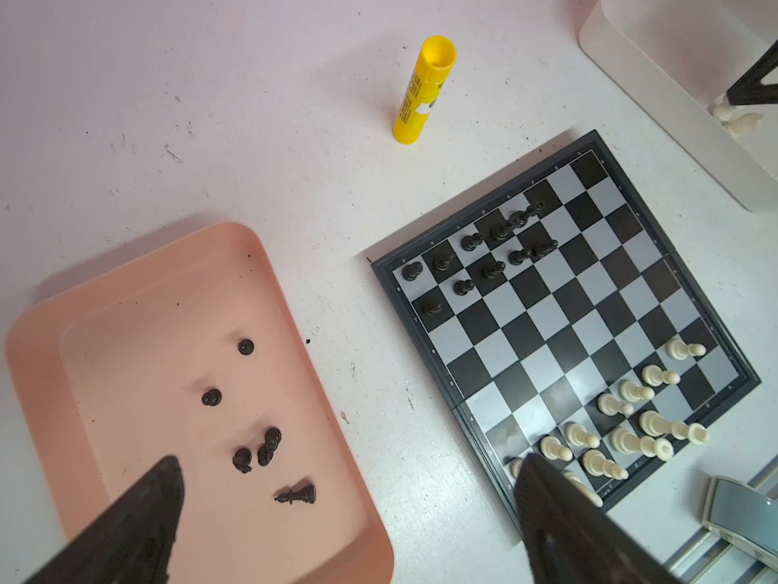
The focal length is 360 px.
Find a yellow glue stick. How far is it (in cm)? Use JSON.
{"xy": [436, 58], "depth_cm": 26.2}
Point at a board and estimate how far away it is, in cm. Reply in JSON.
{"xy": [555, 329], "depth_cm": 30.4}
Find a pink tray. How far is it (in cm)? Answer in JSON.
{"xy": [118, 352], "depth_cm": 29.0}
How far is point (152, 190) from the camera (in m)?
0.317
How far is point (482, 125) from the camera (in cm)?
35.5
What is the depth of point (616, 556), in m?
0.061
